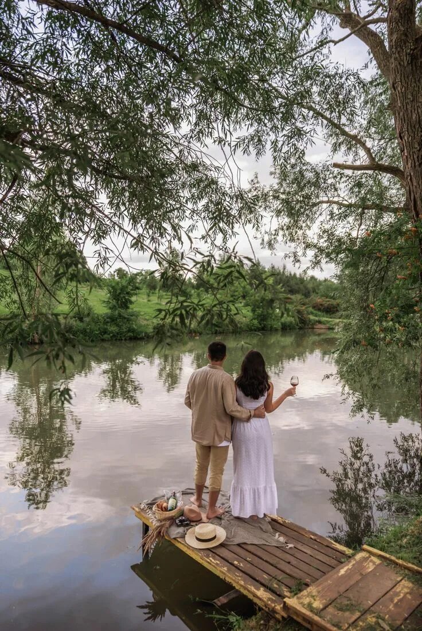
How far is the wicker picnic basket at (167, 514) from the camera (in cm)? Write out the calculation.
Edge pixels: (152, 509), (183, 509)
Physical size: about 32.3 cm
Apparent size = 183 - 152 = 31 px
Focal length: about 410 px
Depth = focal length * physical size / apparent size = 410 * 32.3 / 31 = 427.2 cm
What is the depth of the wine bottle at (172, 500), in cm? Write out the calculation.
Edge pixels: (173, 491), (172, 511)
Physical size: about 21.3 cm
Apparent size = sqrt((173 - 172)^2 + (511 - 491)^2) = 20 px
Depth = focal length * physical size / apparent size = 410 * 21.3 / 20 = 436.6 cm
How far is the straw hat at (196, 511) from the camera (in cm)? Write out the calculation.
Edge pixels: (184, 507), (207, 521)
Physical size: about 28.0 cm
Apparent size = sqrt((207 - 184)^2 + (521 - 507)^2) = 27 px
Depth = focal length * physical size / apparent size = 410 * 28.0 / 27 = 425.2 cm
